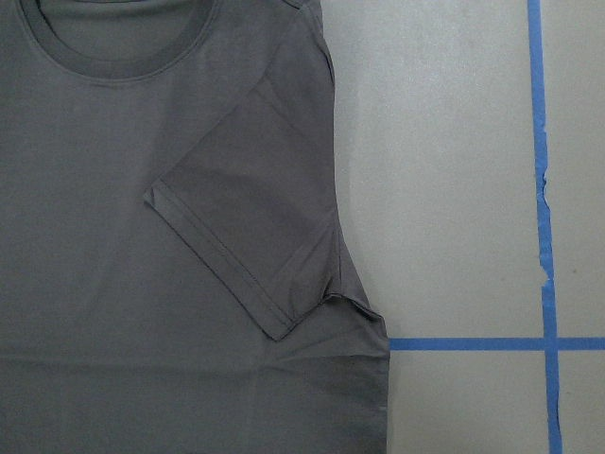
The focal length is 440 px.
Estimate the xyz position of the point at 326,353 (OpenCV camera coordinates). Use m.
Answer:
(0.019, 0.105, 0.361)

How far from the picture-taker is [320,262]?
366 millimetres

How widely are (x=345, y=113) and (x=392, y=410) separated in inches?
9.86

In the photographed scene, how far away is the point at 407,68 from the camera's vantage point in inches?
14.70

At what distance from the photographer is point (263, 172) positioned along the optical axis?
378 millimetres

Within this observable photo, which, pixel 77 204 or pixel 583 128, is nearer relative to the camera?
pixel 583 128

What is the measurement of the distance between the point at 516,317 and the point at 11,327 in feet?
1.425

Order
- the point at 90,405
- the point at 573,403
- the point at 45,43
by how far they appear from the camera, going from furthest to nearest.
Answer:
the point at 45,43
the point at 90,405
the point at 573,403

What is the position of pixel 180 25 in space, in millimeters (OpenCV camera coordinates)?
(-112, -182, 396)

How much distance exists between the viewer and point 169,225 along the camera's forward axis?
383 mm

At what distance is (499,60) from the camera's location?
0.365 metres

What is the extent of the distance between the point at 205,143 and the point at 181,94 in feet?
0.168

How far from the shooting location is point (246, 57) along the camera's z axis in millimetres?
388

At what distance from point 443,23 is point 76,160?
1.136 ft

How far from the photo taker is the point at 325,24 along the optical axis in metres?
0.386

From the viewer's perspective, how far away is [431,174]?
365mm

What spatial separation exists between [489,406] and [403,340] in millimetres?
84

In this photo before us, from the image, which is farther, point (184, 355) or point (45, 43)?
point (45, 43)

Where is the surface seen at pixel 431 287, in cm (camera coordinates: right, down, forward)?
(10.5, 5.0, 35.9)

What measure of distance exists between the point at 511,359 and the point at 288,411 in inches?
7.27

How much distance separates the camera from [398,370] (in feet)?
1.171

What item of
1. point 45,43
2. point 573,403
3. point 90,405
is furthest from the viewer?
point 45,43
